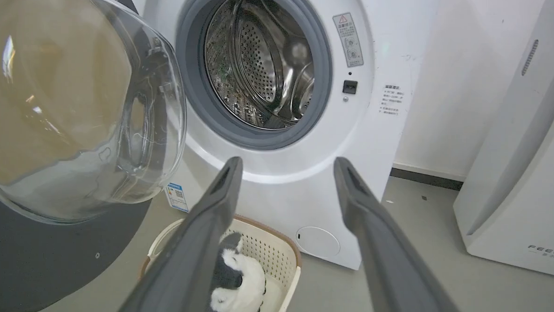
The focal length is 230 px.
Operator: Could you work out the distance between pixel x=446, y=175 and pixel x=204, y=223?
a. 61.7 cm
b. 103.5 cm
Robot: b. 103.5 cm
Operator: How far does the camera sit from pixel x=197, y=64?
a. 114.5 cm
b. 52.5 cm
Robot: b. 52.5 cm
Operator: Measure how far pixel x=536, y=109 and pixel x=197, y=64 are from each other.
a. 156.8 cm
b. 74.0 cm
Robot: b. 74.0 cm
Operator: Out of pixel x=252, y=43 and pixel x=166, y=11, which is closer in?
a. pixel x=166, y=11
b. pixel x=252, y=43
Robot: a. pixel x=166, y=11
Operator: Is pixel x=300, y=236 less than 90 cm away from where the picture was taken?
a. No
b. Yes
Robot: b. Yes
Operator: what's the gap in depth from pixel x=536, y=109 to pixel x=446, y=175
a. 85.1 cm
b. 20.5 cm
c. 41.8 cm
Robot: c. 41.8 cm
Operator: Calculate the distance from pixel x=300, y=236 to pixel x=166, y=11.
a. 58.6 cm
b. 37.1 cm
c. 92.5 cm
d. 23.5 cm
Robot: a. 58.6 cm
